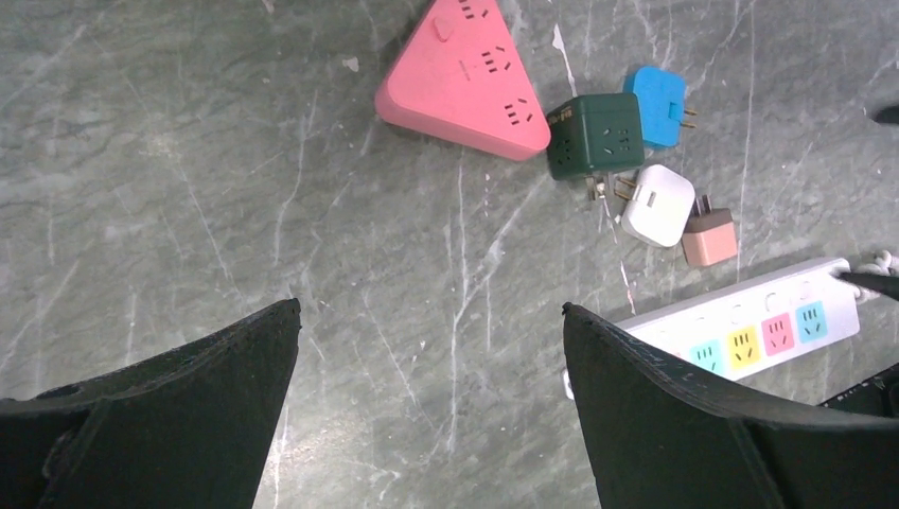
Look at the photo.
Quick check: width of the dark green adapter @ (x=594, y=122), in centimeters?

6.7 centimeters.

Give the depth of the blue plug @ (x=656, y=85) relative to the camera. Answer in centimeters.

40.0 centimeters.

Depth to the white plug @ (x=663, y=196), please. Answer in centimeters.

40.3 centimeters.

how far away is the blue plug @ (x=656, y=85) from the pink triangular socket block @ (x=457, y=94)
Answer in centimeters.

19.5 centimeters.

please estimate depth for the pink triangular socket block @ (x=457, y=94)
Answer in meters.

0.326 meters.

